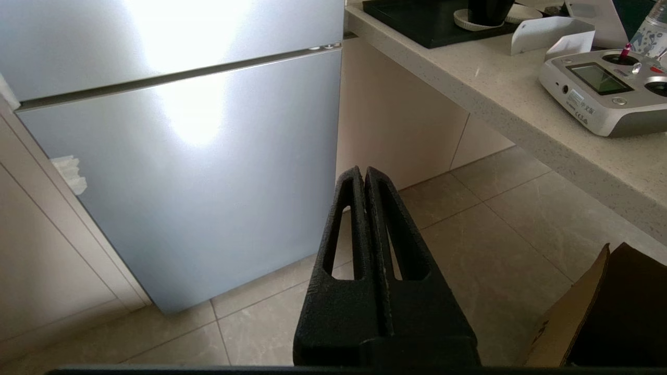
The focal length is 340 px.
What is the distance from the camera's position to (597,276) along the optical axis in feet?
2.808

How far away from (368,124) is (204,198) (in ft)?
1.753

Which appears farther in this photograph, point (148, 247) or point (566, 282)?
point (566, 282)

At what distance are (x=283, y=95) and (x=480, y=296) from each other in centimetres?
93.3

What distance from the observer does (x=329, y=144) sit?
919 mm

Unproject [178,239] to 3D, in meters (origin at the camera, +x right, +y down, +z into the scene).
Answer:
(-0.400, 0.142, 0.877)

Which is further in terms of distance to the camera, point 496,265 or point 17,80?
point 496,265

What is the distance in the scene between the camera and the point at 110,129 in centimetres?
63.0

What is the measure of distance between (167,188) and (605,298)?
45.69 inches

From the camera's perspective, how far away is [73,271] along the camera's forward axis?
89.5cm

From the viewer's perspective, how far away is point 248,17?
62.1 centimetres

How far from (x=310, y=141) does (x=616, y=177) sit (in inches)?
24.84

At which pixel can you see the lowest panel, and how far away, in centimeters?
(198, 183), 79.5 centimeters

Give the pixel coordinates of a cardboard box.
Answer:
[600,313]

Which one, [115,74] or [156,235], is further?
[156,235]

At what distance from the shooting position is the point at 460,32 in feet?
2.173

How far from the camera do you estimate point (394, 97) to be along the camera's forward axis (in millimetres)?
1051

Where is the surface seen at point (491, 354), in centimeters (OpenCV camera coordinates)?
(47.8, 51.9, 103.1)

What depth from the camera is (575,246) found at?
131.5 centimetres
